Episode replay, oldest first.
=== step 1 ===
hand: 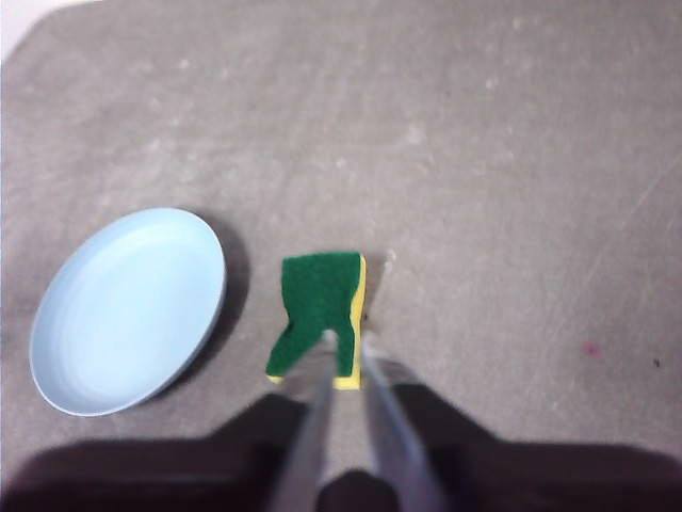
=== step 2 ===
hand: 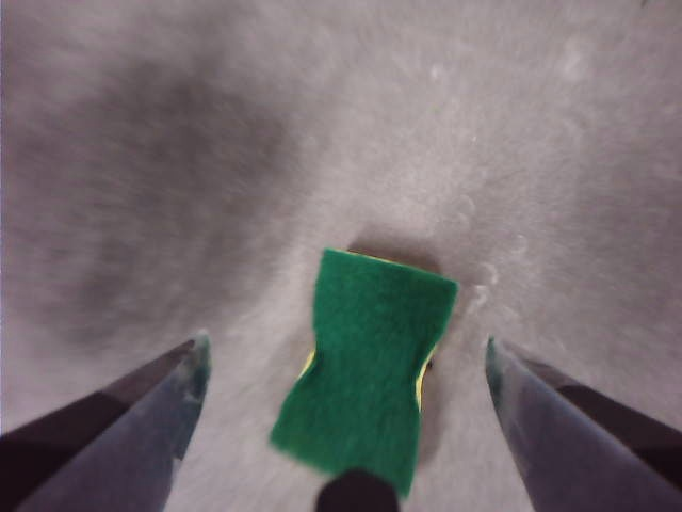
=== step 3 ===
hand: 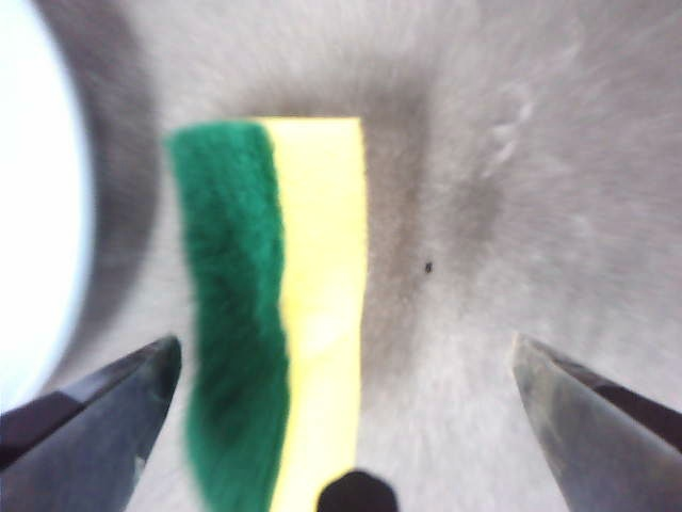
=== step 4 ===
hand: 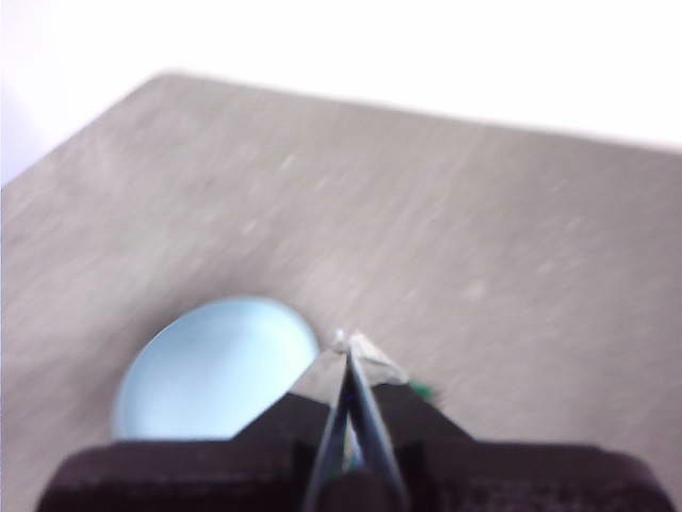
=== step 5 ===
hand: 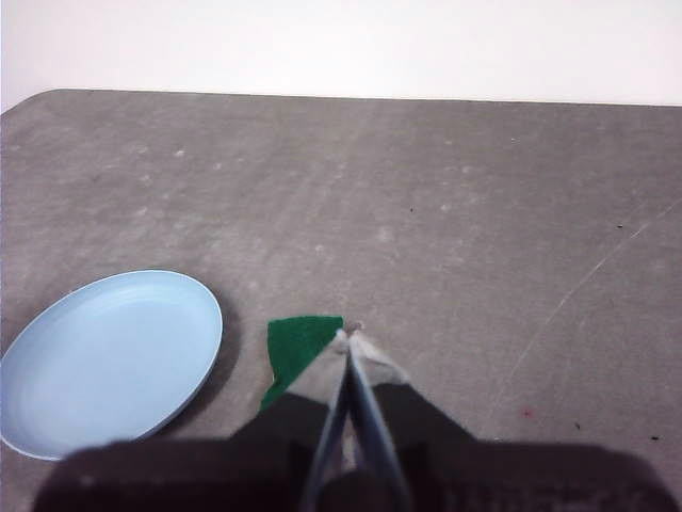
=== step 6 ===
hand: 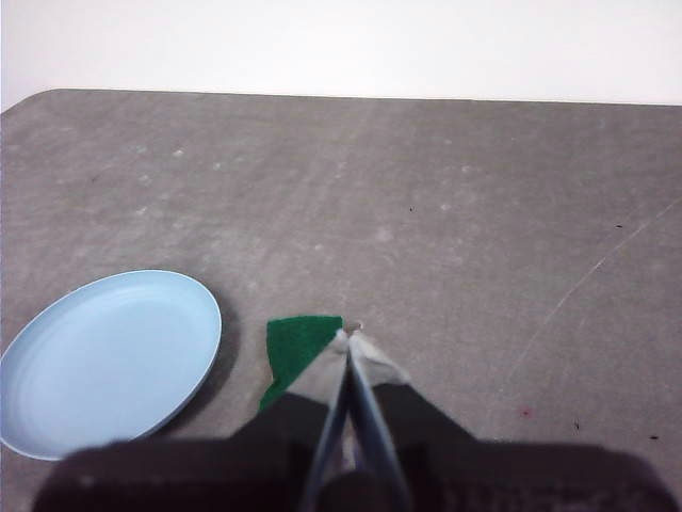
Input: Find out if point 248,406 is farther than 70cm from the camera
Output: no
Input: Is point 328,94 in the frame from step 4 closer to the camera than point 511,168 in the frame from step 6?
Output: no
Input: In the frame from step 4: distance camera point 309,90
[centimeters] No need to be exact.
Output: approx. 90cm
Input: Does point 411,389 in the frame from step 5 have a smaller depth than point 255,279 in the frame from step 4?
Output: yes
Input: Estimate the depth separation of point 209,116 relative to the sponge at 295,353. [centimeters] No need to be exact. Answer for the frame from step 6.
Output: approx. 41cm
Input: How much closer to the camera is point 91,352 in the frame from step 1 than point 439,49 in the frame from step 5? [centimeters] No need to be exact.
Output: 29cm
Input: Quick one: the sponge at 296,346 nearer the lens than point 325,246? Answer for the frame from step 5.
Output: yes
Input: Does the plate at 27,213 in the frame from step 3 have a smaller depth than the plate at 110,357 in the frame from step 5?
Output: yes
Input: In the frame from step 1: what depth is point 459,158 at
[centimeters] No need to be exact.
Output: approx. 43cm
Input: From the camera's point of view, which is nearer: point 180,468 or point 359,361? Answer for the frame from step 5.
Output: point 180,468
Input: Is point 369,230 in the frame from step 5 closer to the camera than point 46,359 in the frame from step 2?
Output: no
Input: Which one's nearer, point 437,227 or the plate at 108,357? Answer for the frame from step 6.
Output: the plate at 108,357
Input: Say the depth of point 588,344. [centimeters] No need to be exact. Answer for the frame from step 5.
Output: approx. 42cm
